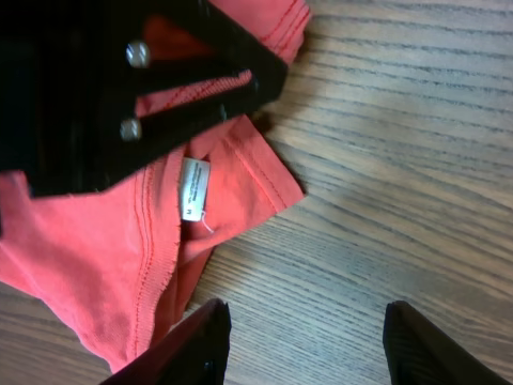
Query: Check whether the small white tag sits less than 0.2 m away from the jaw tips.
Result: yep
Query: How big is the sideways gap from the hand to the red cloth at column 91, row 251, and which way? Report lengths in m. A rough figure will do.
Result: My estimate is 0.13 m left.
Query: What's the approach-axis offset to the red cloth from the fingertips? Report lengths in m. A rough figure will do.
Result: Approx. 0.10 m.
